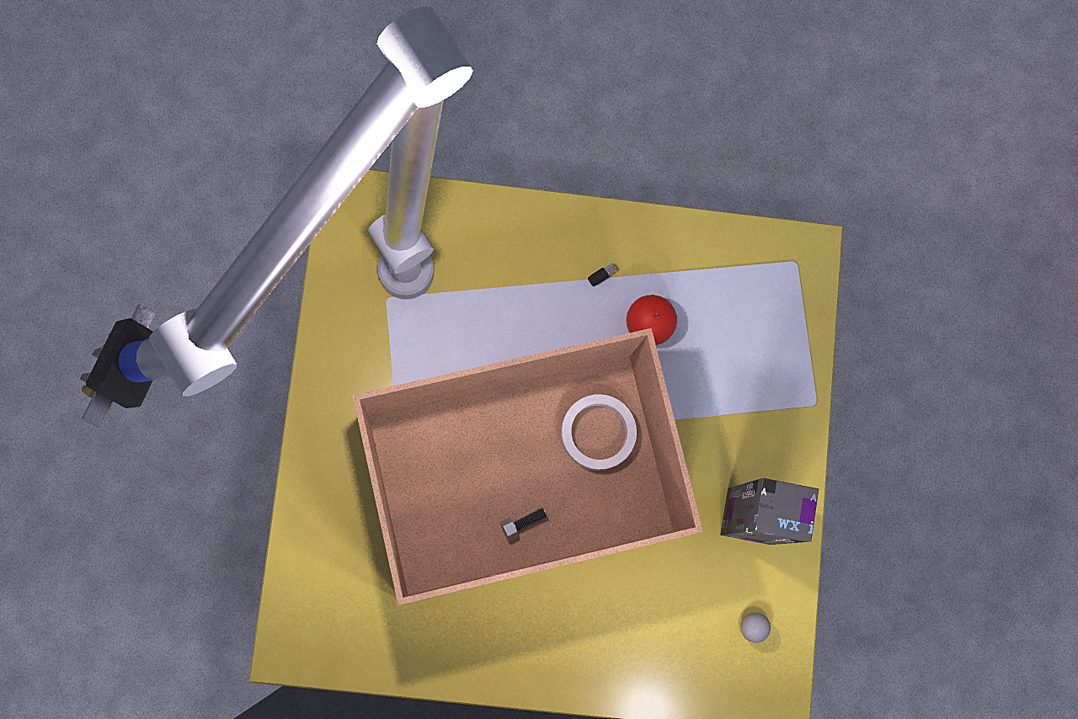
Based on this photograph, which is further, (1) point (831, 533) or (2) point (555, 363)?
(1) point (831, 533)

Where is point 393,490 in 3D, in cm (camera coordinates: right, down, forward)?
(-19.5, 17.6, 171.2)

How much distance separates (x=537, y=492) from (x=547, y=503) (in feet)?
0.066

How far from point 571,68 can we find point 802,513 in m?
1.539

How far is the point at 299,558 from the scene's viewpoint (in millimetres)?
1695

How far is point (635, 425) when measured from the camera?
1.723 meters

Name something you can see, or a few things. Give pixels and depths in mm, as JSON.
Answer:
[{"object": "ball", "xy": [755, 627], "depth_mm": 1679}]

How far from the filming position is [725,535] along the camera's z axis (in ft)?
5.603

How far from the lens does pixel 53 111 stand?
2.724 meters

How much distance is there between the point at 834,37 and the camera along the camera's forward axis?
2866 millimetres

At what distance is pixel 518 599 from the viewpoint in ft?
5.592

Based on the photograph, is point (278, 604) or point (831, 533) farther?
point (831, 533)

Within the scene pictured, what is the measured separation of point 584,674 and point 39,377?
1.487m

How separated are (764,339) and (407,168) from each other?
68.6cm

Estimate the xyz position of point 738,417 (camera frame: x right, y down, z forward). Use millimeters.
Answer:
(275, 80, 1763)

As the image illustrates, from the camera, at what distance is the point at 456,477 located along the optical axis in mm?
1720

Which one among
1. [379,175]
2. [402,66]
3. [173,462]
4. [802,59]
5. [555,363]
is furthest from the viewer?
[802,59]

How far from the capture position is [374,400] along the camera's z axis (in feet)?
5.241
